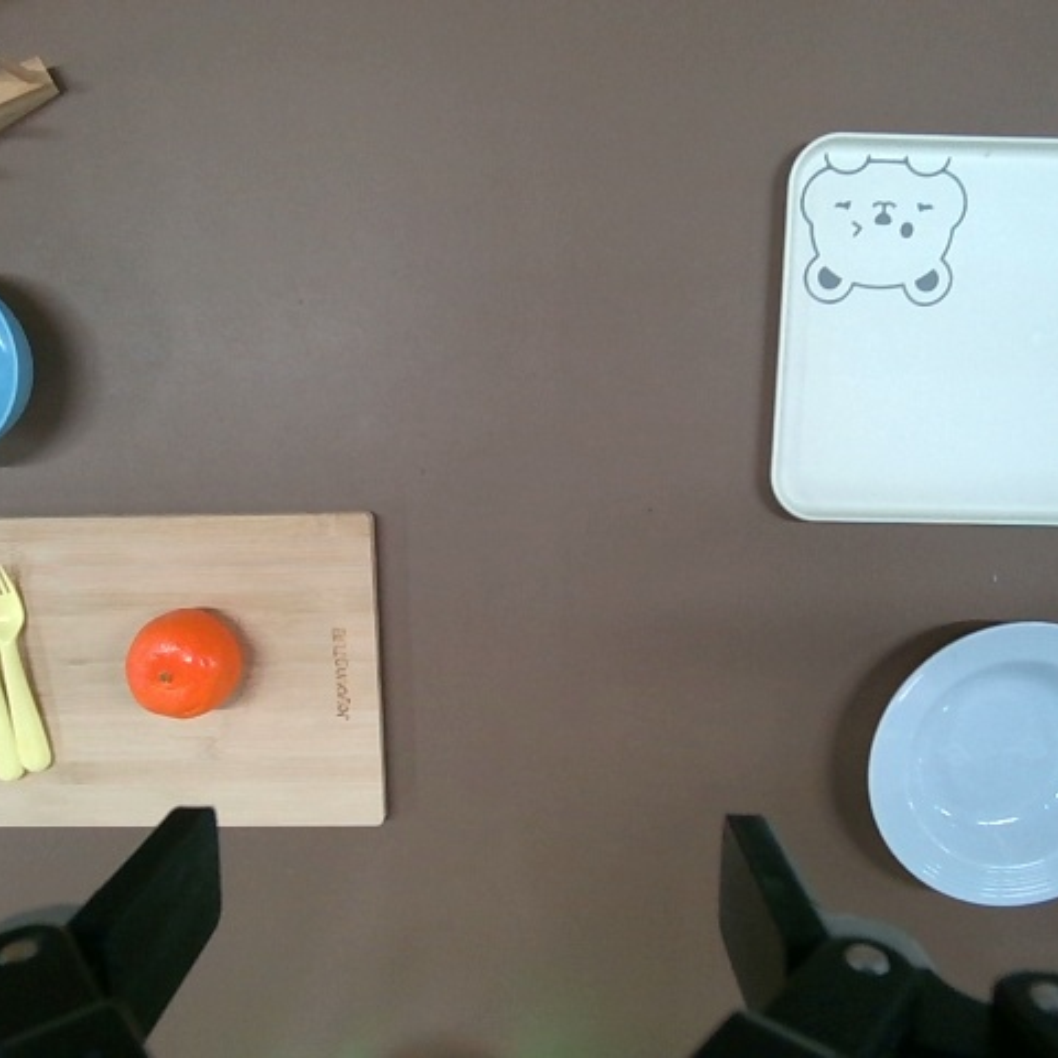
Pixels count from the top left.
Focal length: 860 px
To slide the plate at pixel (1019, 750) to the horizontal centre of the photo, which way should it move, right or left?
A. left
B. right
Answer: A. left
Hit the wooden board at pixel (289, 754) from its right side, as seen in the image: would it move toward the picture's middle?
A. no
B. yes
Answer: A. no
